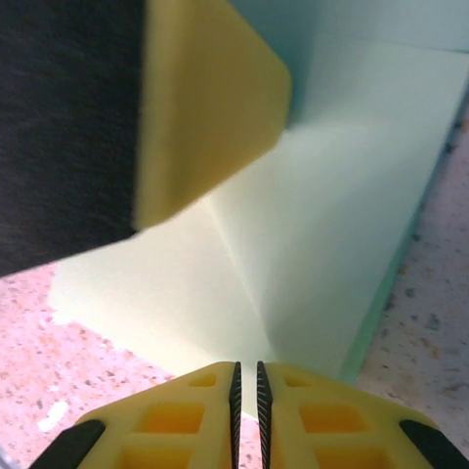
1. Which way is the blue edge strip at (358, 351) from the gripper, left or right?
right
